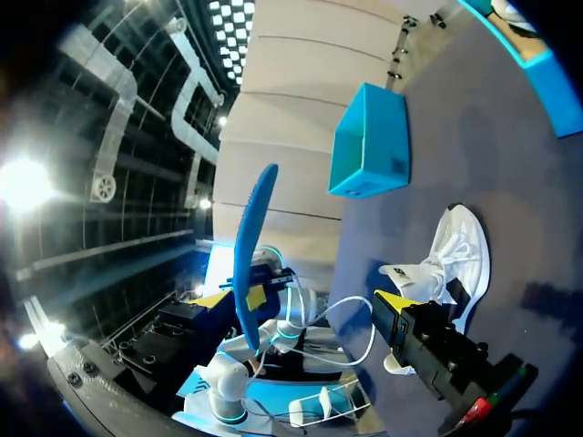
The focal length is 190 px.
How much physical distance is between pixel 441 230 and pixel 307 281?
206.0cm

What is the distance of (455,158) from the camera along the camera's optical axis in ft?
0.898

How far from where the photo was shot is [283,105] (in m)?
1.897

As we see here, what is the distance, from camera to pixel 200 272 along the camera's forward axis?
573.5 centimetres

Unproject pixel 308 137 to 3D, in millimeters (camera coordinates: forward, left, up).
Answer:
(1838, -38, 901)

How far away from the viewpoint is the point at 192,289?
571.1 cm

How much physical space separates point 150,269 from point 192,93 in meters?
5.032

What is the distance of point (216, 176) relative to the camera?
73.55 inches

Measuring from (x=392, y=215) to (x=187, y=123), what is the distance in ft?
19.111

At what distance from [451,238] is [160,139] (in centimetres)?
546.9

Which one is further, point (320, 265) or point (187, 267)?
point (187, 267)

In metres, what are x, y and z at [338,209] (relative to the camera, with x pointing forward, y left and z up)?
(2.022, -0.360, 0.153)

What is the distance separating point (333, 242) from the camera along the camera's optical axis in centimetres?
210.9

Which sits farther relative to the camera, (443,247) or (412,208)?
(412,208)

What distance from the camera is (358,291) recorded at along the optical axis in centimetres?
67.5

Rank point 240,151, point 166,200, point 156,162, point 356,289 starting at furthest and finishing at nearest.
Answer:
point 166,200 > point 156,162 > point 240,151 > point 356,289

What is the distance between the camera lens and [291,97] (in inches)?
76.38

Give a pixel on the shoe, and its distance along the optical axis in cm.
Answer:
[446, 256], 20.8 cm
